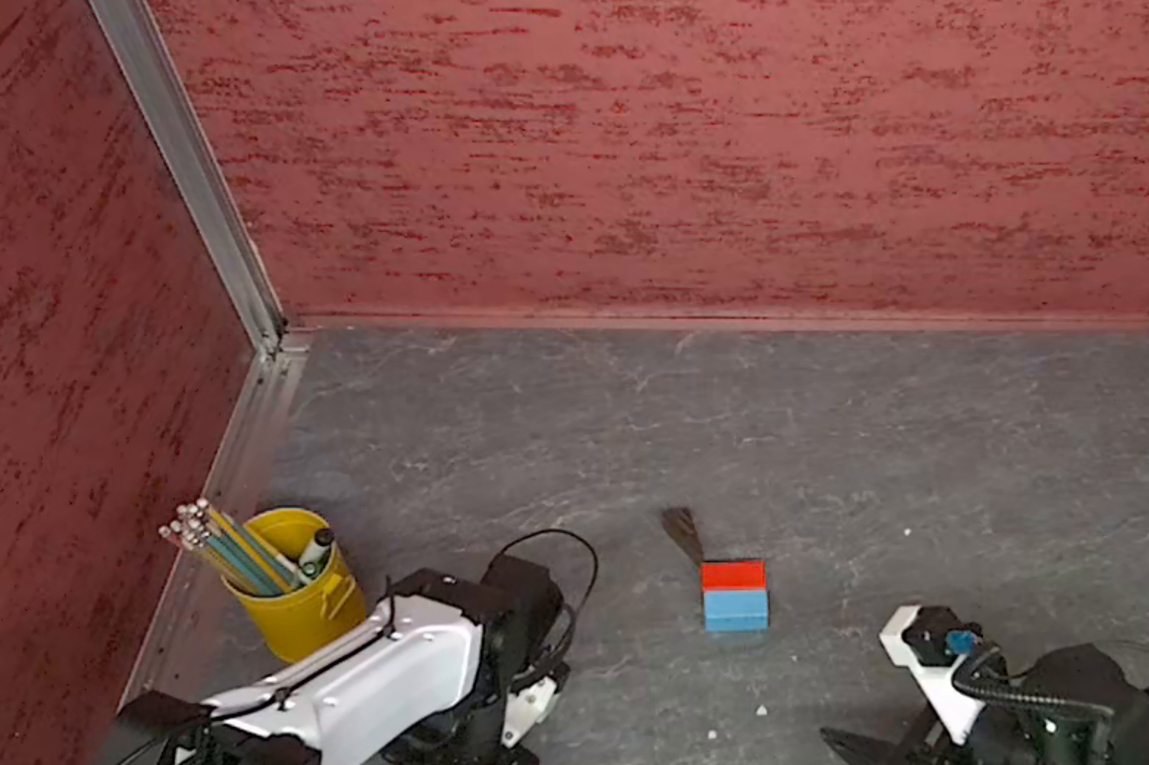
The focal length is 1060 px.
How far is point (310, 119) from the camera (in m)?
1.06
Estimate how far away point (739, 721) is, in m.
0.93
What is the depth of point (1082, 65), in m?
1.00
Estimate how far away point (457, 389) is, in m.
1.18
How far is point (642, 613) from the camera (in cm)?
99.9
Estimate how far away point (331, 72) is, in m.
1.01
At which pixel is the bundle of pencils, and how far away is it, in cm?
(197, 524), 84.3 cm
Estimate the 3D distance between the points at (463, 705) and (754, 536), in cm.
40.4
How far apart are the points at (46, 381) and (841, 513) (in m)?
0.71
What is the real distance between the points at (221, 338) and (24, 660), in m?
0.44
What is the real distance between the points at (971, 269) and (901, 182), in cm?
15.5
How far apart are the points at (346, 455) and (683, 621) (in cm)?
40.9
